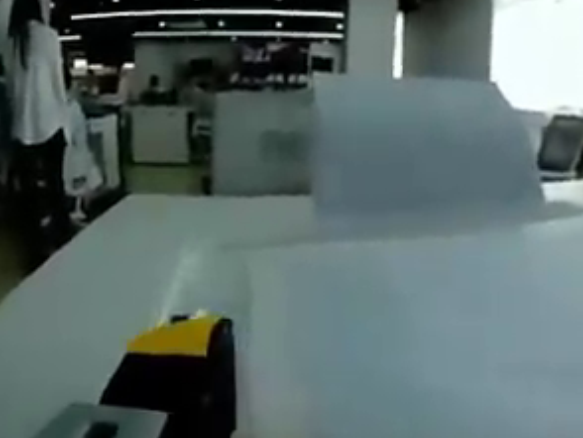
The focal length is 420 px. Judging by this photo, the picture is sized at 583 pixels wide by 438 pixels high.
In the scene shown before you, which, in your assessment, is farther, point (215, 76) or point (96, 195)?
point (215, 76)

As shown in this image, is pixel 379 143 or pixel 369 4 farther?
pixel 369 4

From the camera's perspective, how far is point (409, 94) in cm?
38.8

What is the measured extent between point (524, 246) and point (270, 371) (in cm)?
19.9

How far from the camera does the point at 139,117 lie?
5.181 meters

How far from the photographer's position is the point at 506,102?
0.392 m

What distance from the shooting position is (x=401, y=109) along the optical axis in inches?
14.99

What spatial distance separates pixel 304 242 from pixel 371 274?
0.226ft

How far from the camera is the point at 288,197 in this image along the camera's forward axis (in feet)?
3.524

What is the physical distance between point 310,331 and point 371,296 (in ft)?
0.155

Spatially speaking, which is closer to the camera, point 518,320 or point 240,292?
point 518,320

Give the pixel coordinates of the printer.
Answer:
(548, 387)

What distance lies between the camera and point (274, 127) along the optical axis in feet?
3.720

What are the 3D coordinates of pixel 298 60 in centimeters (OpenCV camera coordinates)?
(3.2, -196.3, 505.5)

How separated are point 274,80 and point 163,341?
5.283 metres

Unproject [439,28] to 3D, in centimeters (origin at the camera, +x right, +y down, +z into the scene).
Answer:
(195.1, -260.0, 507.5)

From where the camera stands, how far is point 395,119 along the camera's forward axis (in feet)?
1.233

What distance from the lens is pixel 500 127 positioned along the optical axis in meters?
0.380
